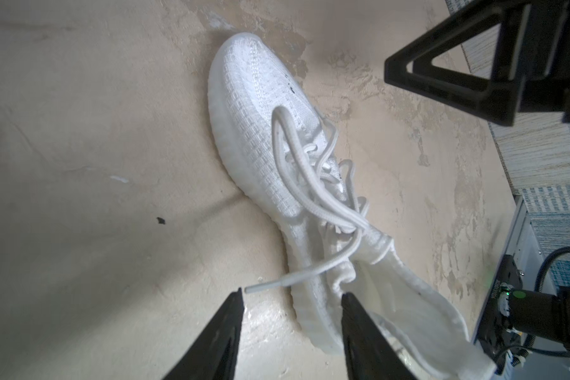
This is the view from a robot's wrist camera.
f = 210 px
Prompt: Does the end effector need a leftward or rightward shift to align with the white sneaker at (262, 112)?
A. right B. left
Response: B.

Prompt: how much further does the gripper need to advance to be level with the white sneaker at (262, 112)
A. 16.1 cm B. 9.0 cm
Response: B.

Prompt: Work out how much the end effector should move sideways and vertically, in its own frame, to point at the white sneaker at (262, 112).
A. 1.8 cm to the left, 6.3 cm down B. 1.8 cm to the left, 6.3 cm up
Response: B.

